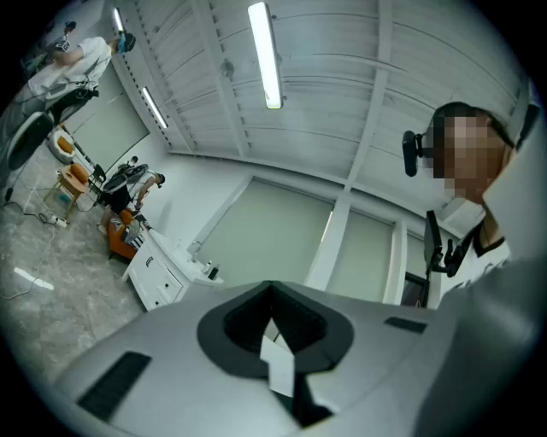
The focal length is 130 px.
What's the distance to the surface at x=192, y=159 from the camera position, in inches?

123.4 inches

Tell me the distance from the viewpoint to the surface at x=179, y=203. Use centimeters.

217.0 centimeters

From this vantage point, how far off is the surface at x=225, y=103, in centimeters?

146.8 centimeters

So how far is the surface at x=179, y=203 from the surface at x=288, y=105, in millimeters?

2460 millimeters

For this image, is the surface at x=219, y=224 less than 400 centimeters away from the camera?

Yep

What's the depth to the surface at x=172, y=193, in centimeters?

241.1 centimeters

